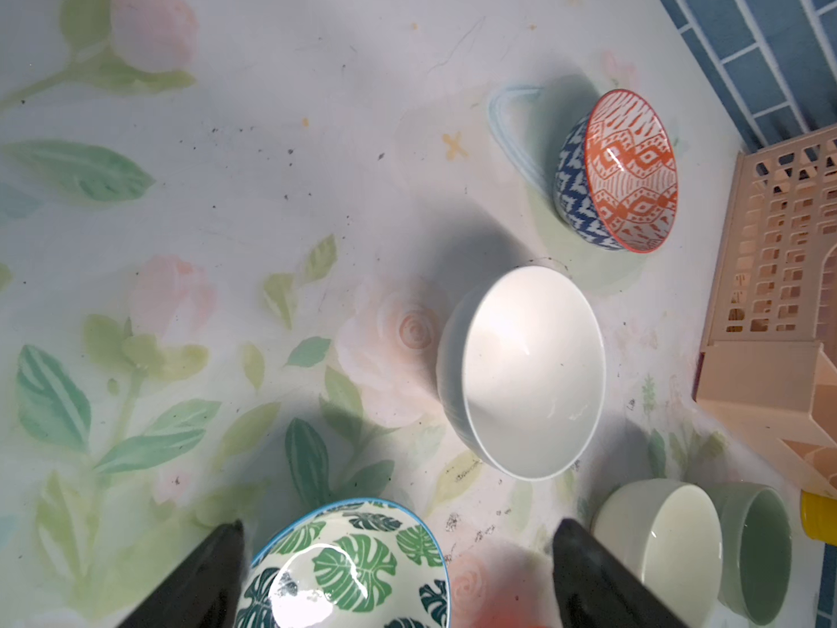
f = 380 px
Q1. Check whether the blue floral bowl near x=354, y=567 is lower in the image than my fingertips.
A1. Yes.

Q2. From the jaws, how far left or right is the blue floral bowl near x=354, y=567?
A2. 1.0 inches to the left.

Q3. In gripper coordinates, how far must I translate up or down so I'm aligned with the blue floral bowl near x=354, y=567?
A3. The gripper should go 5.6 inches down.

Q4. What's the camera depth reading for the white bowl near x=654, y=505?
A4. That's 11.4 inches.

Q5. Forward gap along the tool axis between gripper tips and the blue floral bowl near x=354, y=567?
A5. 3.0 inches or so.

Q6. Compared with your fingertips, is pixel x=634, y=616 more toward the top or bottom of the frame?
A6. Pixel x=634, y=616 is nearer the bottom of the frame than the fingertips.

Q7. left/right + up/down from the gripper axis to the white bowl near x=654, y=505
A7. It's 7.7 inches to the right and 6.6 inches down in the gripper's frame.

